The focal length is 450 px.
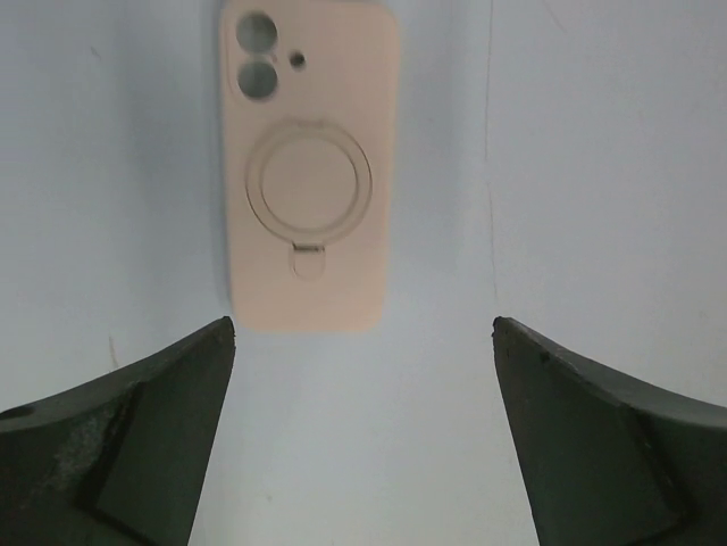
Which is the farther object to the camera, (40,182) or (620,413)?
(40,182)

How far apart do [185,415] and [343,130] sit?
0.137 meters

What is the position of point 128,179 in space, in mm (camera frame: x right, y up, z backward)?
(-110, 45, -202)

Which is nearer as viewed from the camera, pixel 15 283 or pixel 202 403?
pixel 202 403

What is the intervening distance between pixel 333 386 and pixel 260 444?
0.056m

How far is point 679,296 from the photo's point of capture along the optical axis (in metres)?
0.258

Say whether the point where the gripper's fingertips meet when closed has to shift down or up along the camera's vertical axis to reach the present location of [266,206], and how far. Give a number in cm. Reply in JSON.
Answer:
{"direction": "up", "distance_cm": 5.0}

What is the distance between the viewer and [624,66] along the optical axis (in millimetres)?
212

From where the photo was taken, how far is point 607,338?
26.1 centimetres

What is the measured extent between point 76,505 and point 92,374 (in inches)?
7.39

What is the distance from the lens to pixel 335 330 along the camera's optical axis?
0.229 meters

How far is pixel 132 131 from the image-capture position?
0.643 feet

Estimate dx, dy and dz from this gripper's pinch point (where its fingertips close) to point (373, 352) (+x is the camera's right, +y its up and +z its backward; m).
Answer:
(0.005, -0.024, -0.096)

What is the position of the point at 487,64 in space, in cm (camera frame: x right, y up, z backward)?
(5.6, 9.8, -20.5)

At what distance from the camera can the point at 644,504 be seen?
0.070 metres

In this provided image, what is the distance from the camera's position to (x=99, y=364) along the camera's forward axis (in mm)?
229

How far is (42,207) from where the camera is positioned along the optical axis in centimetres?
20.2

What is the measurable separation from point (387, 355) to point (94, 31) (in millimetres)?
202

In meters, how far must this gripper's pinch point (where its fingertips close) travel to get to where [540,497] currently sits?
0.071

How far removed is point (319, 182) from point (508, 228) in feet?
0.331

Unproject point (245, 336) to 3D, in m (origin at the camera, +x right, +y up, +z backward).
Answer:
(-0.064, -0.031, -0.234)

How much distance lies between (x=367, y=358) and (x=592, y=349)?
0.135m

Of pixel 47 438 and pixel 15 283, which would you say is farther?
pixel 15 283

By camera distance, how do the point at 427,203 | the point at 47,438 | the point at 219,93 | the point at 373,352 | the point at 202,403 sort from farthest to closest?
1. the point at 373,352
2. the point at 427,203
3. the point at 219,93
4. the point at 202,403
5. the point at 47,438

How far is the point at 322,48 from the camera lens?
18.7cm

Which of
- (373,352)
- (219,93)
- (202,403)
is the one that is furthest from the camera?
(373,352)

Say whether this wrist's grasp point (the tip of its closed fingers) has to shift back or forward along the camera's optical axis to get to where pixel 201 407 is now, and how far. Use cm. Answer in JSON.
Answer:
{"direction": "back", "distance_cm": 2.8}
